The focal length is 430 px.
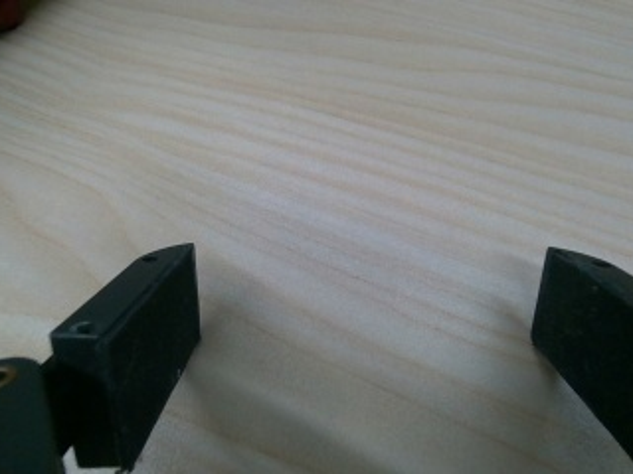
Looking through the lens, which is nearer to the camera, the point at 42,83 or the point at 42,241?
the point at 42,241

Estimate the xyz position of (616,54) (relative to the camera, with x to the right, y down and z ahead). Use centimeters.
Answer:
(10.7, -6.6, 15.1)

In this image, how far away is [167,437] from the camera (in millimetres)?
92

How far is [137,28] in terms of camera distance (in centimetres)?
15.9

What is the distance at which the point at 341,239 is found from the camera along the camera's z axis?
11.5 centimetres

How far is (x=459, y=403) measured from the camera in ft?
0.311

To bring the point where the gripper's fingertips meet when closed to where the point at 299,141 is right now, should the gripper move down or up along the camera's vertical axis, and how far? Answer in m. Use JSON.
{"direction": "up", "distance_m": 0.036}

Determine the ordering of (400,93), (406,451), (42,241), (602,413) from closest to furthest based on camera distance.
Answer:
(602,413), (406,451), (42,241), (400,93)

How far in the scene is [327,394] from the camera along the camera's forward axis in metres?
0.096

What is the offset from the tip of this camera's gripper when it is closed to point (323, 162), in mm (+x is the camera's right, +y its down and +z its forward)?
(-9, -29, 16)

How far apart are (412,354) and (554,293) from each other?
1.35 inches

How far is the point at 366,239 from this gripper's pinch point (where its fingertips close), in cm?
0.7

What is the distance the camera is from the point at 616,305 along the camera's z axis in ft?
0.220

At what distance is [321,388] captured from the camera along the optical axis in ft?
0.317

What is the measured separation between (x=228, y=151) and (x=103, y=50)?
67 mm

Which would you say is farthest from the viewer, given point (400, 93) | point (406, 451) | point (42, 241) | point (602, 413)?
point (400, 93)

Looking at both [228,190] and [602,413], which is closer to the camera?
[602,413]

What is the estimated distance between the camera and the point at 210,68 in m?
0.148

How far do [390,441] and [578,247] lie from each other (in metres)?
0.072

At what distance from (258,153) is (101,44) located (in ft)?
0.255

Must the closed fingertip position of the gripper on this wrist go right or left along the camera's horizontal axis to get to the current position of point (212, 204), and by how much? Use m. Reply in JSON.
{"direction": "left", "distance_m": 0.040}

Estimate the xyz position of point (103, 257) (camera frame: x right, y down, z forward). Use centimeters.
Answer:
(-5.5, 0.5, 11.3)

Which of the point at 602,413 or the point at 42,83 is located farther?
the point at 42,83

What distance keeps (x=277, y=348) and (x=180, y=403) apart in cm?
2.4

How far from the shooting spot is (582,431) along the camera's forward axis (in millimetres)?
92

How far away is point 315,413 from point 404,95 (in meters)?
0.102

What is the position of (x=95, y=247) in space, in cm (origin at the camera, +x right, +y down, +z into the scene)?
(-5.8, 0.3, 11.4)
